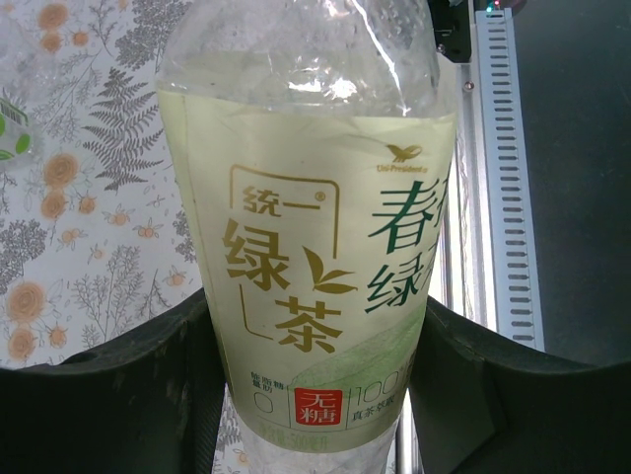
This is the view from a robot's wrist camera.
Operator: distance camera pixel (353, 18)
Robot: 0.064 m
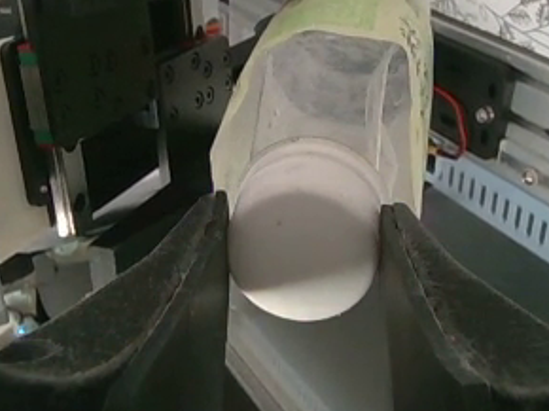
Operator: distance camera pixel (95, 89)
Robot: 0.220 m
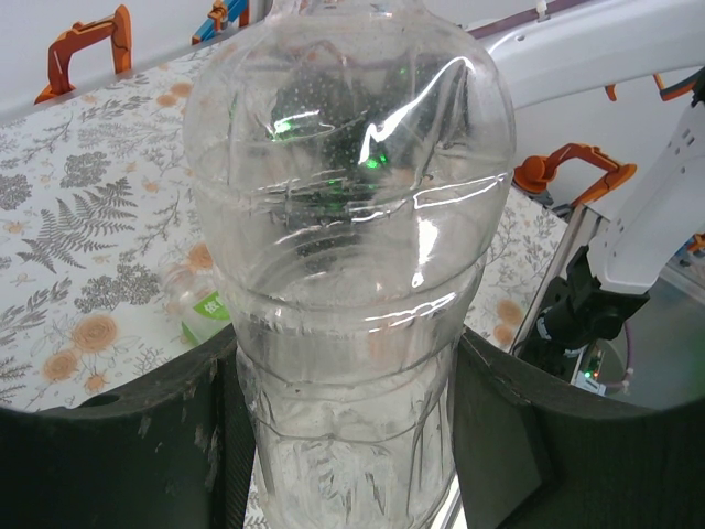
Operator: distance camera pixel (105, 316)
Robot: 0.453 m
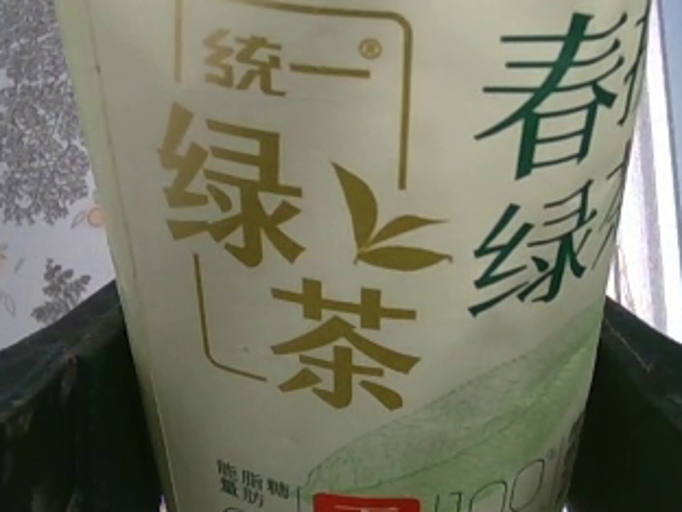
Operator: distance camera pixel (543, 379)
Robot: 0.089 m
